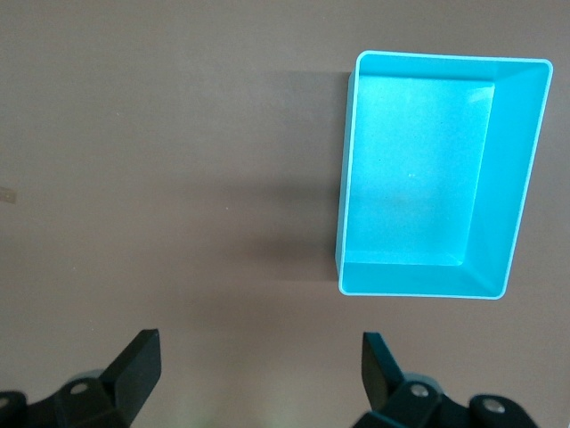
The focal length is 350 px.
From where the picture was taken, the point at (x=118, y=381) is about 113 mm away.
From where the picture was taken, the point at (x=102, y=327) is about 609 mm away.
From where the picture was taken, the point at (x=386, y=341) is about 620 mm away.
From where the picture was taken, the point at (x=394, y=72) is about 499 mm away.
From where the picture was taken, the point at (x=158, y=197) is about 555 mm away.
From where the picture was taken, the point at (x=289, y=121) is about 530 mm away.
